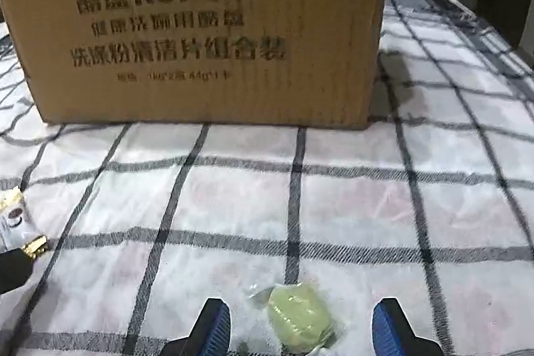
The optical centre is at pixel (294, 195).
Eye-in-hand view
Input: pos of the pale green candy relative to cam, x right, y down, z forward, in centimetres
Output: (0.0, 4.0, 13.0)
